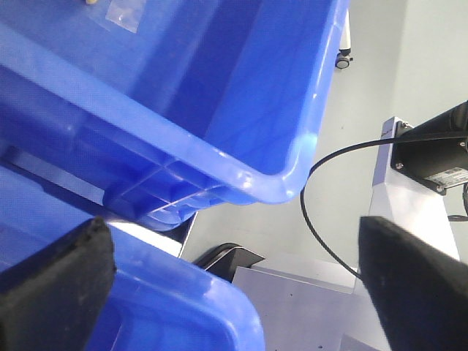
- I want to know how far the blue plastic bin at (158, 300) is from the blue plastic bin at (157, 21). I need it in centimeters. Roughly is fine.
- 30 centimetres.
